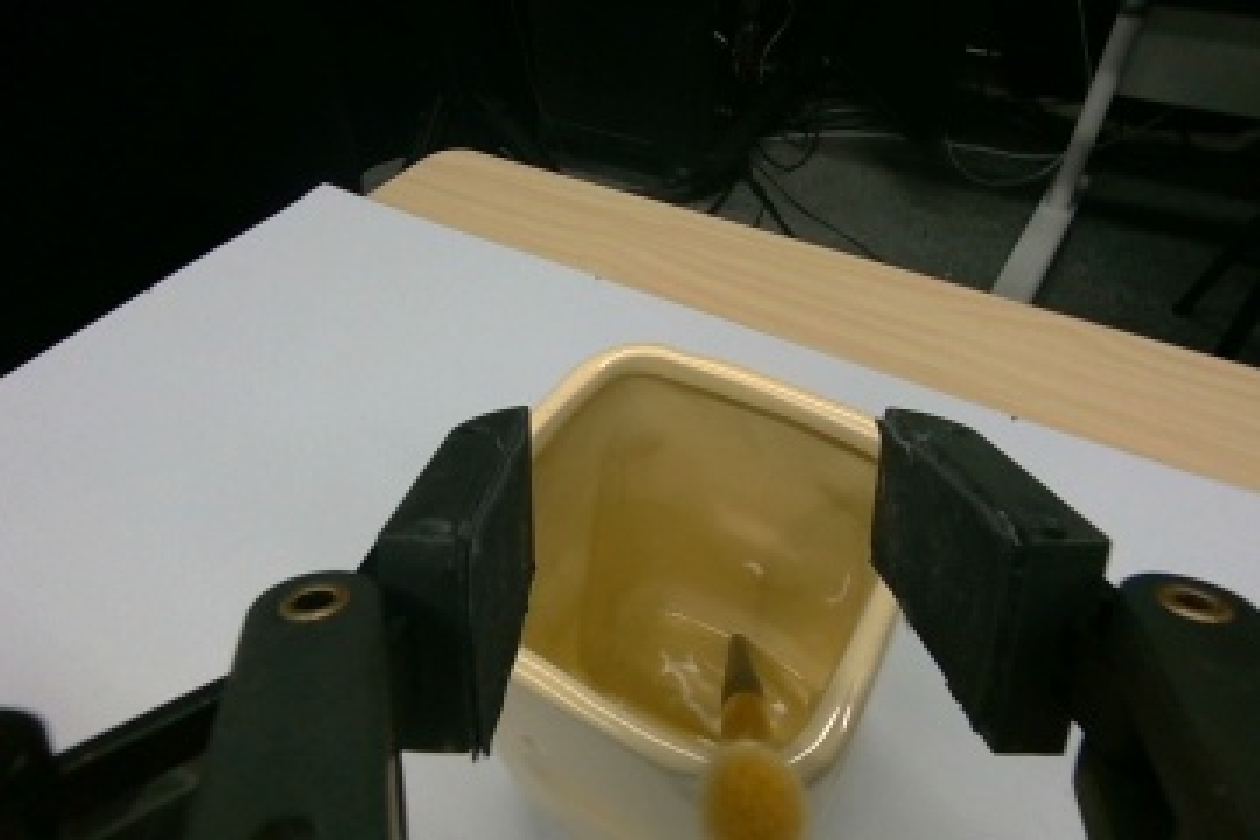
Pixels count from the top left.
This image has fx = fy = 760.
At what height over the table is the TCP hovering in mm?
I'd estimate 140 mm.

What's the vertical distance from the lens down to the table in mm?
It's 226 mm up.

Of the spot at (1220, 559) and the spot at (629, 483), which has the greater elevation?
It's the spot at (629, 483).

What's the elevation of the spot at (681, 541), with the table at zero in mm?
Its height is 47 mm.

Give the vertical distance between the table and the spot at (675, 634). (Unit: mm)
It's 16 mm up.

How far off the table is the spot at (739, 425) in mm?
Its height is 98 mm.

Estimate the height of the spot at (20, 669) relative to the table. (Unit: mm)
It's 0 mm up.

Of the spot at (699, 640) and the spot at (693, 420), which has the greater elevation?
It's the spot at (693, 420).

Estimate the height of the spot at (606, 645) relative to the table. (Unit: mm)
Its height is 19 mm.

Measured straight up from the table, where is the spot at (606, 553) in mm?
It's 48 mm up.

